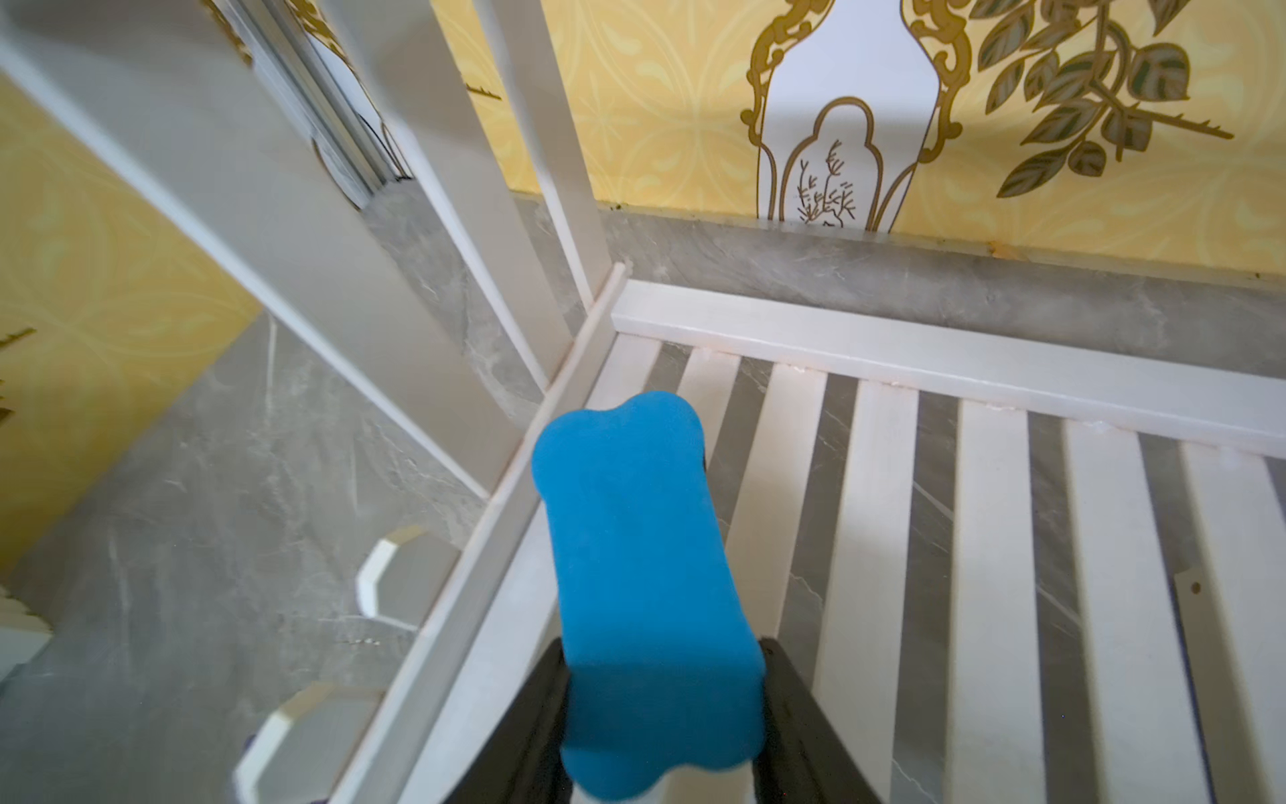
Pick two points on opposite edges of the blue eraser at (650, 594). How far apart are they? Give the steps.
True size ~ 3.3 cm
Endpoints: (559, 604), (733, 586)
Size in pixels = sqrt((733 - 559)**2 + (604 - 586)**2) = 175 px
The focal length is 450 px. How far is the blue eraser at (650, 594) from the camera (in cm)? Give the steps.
Distance = focal length * true size / size in pixels = 450 * 3.3 / 175 = 8.5 cm
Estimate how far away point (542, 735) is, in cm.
7.1
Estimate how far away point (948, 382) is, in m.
0.152
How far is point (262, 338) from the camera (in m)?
0.419
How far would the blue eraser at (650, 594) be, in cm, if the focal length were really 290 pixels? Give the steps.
Distance = focal length * true size / size in pixels = 290 * 3.3 / 175 = 5.5 cm
